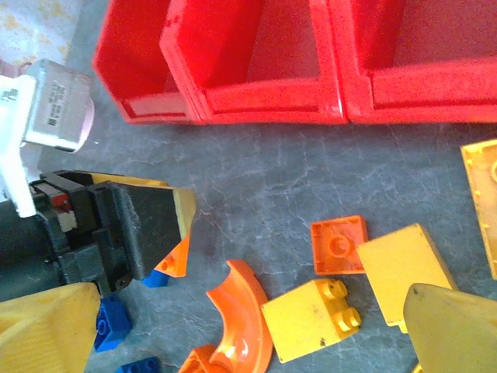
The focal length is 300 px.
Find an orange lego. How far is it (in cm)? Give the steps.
Pixel: (335, 237)
Opposite edges: (337, 218), (343, 273)
Apparent span = √((343 - 337)² + (273 - 218)²) = 55 px
True span ≈ 3.2 cm
Depth = focal length · true span / apparent span = 300 · 3.2 / 55 = 17.5 cm
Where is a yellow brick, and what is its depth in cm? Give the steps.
Pixel: (311, 318)
Opposite edges: (270, 332), (347, 303)
Apparent span = √((347 - 270)² + (332 - 303)²) = 82 px
True span ≈ 4.6 cm
Depth = focal length · true span / apparent span = 300 · 4.6 / 82 = 16.8 cm
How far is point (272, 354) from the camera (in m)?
0.201
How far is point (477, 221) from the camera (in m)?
0.151
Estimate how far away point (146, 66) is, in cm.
32.0
